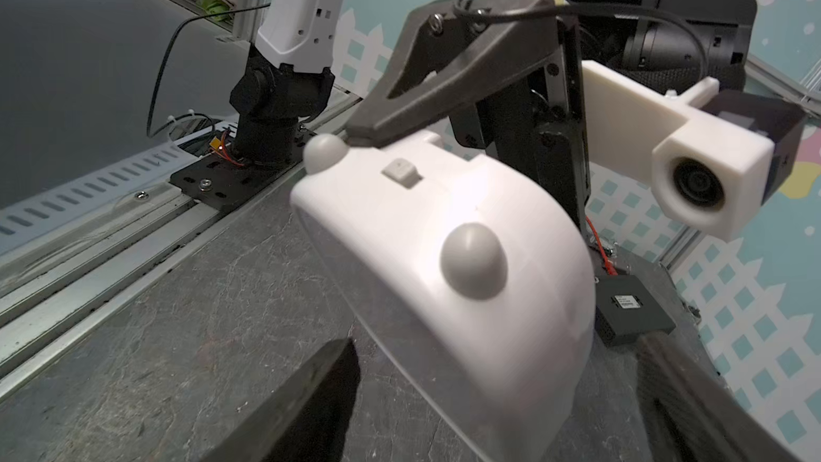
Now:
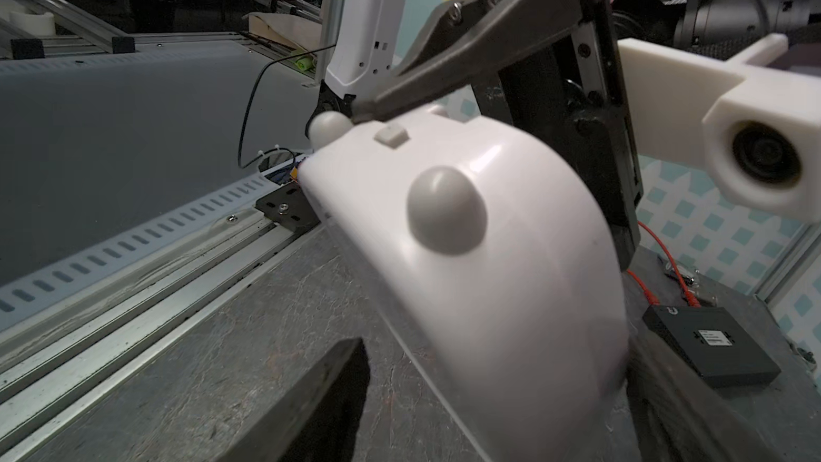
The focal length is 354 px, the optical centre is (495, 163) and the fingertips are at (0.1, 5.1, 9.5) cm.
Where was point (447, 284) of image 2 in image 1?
[477, 323]
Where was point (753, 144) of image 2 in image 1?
[689, 174]
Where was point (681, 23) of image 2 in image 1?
[631, 42]
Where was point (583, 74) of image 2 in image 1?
[550, 89]
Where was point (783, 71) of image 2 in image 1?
[715, 117]
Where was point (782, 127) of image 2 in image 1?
[713, 168]
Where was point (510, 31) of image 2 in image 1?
[498, 61]
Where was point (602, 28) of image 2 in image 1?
[570, 50]
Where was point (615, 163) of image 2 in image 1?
[573, 171]
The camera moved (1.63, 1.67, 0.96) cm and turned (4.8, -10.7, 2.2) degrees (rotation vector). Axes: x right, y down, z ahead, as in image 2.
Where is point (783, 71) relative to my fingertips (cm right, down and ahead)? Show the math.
Match in image 1: (715, 117)
Lens distortion: small
Without the rotation = (715, 117) rotated by (-4.8, 10.7, -2.2) degrees = (816, 131)
Shift in y = 131 - 71 = 60 px
Pixels from centre = 131 - 163 = -32 px
Depth = (focal length * move down - pixels from centre * move ahead) / shift = (354 * 1.67 - (-32) * 0.96) / 60 = (591.18 - (-30.72)) / 60 = 621.9 / 60 = 10.4 cm
Right of the camera: about 8.5 cm
Down from the camera: about -2.5 cm
From the fingertips = (right, down, depth) - fingertips = (8.5, -2.5, 10.4) - (0.1, 5.1, 9.5) = (8.4, -7.6, 0.9) cm
Between the fingers? no
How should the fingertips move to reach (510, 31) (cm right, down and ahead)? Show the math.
Match in image 1: (498, 61)
Lens distortion: small
Without the rotation = (498, 61) rotated by (-4.8, 10.7, -2.2) degrees = (561, 90)
Shift in y = 90 - 31 = 59 px
Pixels from centre = 90 - 163 = -73 px
Depth = (focal length * move down - pixels from centre * move ahead) / shift = (354 * 1.67 - (-73) * 0.96) / 59 = (591.18 - (-70.08)) / 59 = 661.26 / 59 = 11.2 cm
Right of the camera: about 0.5 cm
Down from the camera: about -3.9 cm
From the fingertips = (right, down, depth) - fingertips = (0.5, -3.9, 11.2) - (0.1, 5.1, 9.5) = (0.4, -9.0, 1.7) cm
Between the fingers? no
